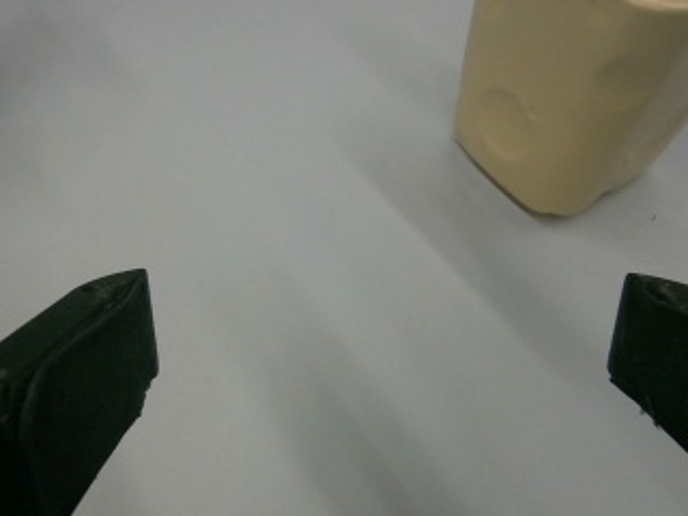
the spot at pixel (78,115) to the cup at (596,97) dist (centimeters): 28
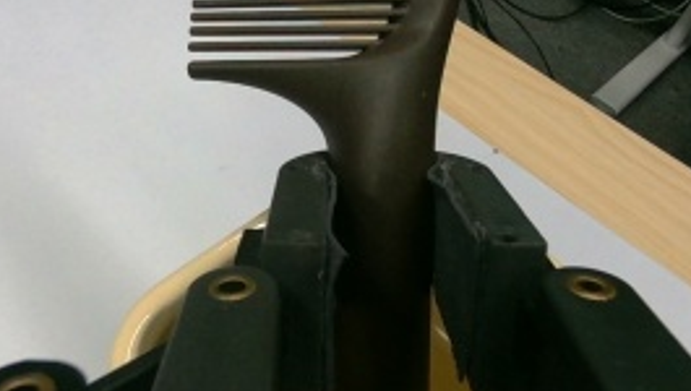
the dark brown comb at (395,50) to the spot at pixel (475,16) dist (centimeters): 154
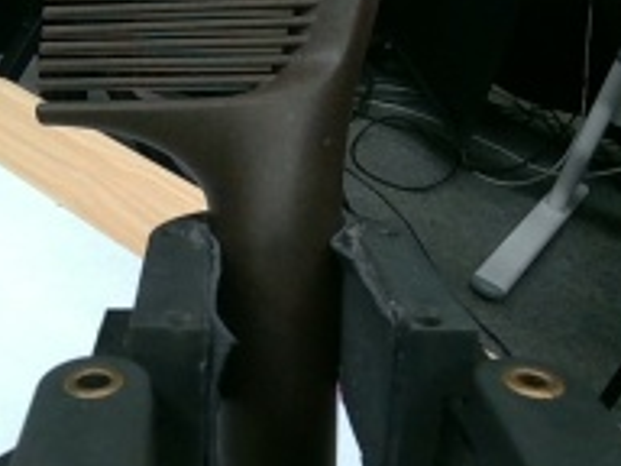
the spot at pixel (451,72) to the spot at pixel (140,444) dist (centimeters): 176
